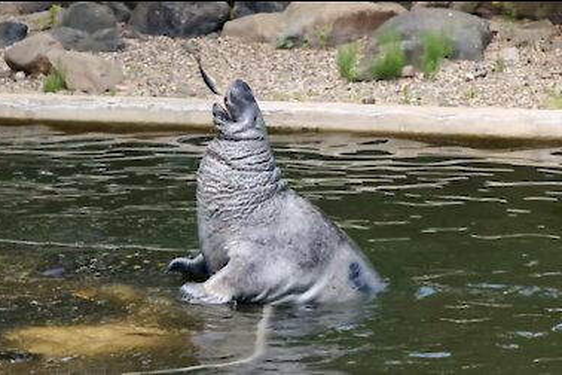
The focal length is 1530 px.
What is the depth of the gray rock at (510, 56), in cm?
1445.3
